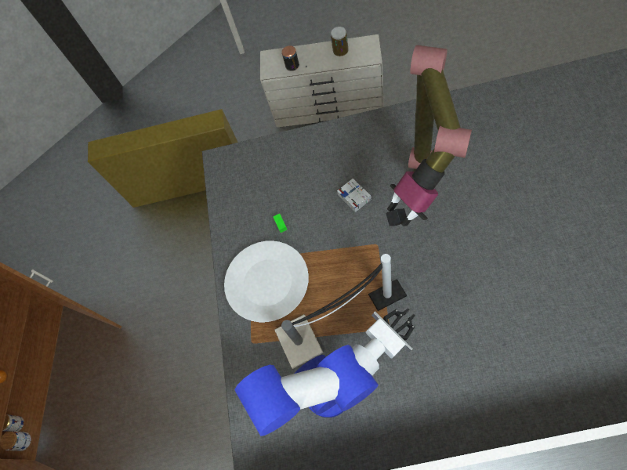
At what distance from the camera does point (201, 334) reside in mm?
2539

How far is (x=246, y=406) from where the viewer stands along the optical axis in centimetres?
105.6

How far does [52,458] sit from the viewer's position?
2386mm

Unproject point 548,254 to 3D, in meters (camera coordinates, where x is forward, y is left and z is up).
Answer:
(1.495, -0.698, -0.059)

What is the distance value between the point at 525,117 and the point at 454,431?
41.41 inches

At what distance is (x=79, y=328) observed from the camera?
265.1 centimetres

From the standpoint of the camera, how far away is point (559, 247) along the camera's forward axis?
1499 millimetres

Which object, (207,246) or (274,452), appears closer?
(274,452)

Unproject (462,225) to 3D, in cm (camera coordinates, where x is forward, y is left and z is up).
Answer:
(157.5, -46.5, 3.1)

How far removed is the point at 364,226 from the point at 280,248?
27.7 cm

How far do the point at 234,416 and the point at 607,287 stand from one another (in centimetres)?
112.1

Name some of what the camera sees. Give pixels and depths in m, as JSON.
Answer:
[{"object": "box", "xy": [353, 195], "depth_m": 1.643}, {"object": "cube", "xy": [396, 217], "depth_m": 1.221}, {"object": "plate", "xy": [266, 281], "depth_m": 1.587}]

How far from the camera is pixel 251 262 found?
1.62 meters

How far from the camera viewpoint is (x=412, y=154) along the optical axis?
1.50 m

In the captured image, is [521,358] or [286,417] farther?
[521,358]

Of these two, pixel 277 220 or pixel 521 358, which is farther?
pixel 277 220

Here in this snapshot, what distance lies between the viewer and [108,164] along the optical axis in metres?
2.54

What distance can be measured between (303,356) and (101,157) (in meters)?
1.62
